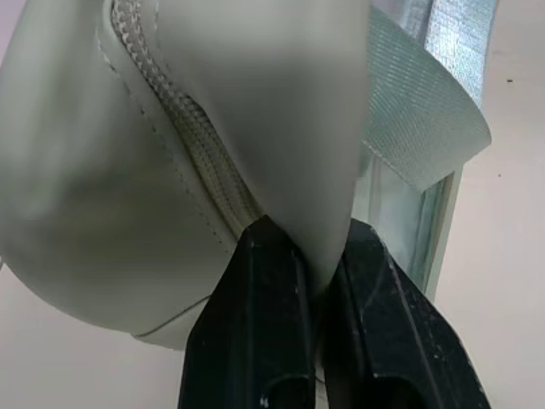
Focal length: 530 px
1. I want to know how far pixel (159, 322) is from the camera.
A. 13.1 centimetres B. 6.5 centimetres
A
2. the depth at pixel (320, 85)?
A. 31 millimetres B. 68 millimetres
B
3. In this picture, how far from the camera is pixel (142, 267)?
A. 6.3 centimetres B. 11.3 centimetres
B
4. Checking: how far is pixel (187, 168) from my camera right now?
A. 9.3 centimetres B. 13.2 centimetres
A
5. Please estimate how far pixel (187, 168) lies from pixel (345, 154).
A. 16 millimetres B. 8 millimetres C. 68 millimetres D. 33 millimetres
D
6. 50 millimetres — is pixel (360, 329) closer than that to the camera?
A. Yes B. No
B
